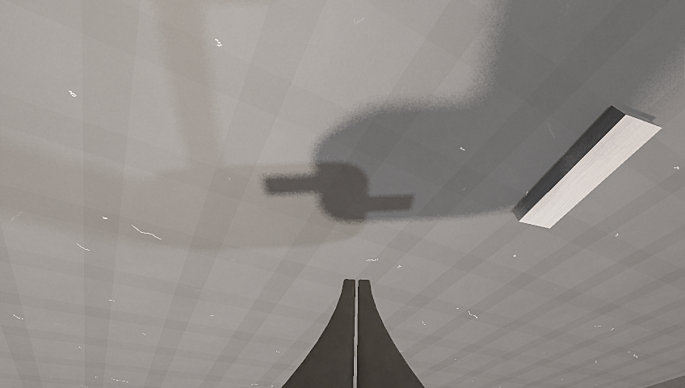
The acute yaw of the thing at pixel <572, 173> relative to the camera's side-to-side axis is 72°.
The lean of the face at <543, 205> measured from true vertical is 90°.
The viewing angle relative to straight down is 42°.
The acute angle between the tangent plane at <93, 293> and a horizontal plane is 0°.
